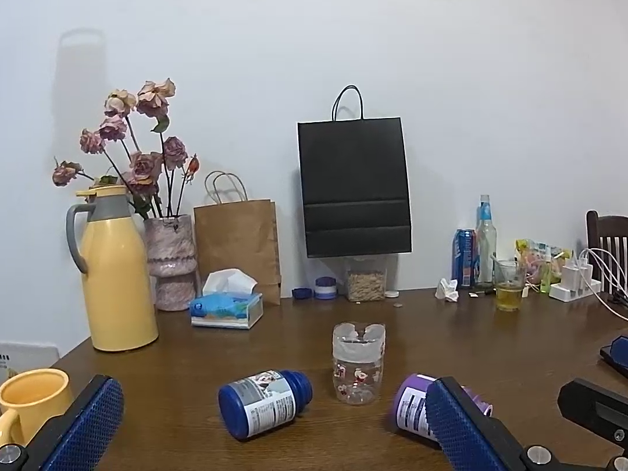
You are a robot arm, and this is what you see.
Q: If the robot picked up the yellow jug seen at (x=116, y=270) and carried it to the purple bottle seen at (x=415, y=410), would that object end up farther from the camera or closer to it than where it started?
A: Closer
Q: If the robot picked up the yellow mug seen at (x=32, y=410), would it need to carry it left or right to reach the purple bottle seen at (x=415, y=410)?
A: Right
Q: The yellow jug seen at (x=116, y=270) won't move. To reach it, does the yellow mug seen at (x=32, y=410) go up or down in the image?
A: Up
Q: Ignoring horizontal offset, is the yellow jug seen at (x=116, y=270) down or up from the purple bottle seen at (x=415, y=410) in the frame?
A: Up
